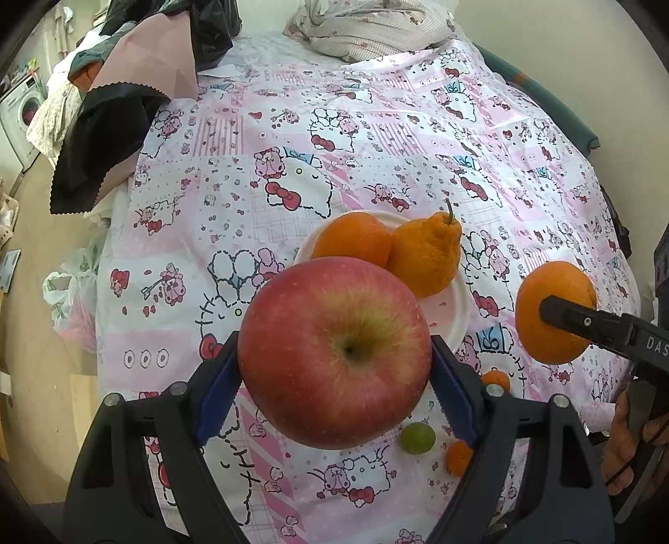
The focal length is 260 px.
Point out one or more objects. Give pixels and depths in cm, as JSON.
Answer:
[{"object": "white plate", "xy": [453, 309], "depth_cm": 27.2}, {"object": "red apple", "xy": [334, 351], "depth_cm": 8.4}]

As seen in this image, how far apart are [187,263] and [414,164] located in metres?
0.39

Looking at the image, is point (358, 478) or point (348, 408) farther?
point (358, 478)

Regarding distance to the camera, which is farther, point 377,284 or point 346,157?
point 346,157

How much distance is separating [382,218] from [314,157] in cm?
15.7

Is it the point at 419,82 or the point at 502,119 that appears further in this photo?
the point at 419,82

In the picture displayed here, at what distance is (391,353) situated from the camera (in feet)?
0.29

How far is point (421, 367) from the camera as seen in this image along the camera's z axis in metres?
0.09

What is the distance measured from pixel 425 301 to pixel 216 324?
0.23 m

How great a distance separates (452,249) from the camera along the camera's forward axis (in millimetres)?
233

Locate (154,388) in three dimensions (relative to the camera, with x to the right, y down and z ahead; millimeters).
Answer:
(-170, 112, 177)

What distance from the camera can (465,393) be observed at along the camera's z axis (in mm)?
71

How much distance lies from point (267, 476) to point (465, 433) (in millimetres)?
189

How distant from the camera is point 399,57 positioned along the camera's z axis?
1.984 ft

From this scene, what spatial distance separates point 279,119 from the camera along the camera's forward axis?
400 millimetres

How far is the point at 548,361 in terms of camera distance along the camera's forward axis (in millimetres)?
134

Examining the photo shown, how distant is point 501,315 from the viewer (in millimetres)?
296

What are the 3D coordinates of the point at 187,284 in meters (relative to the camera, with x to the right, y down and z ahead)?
(-0.154, 0.017, 0.236)
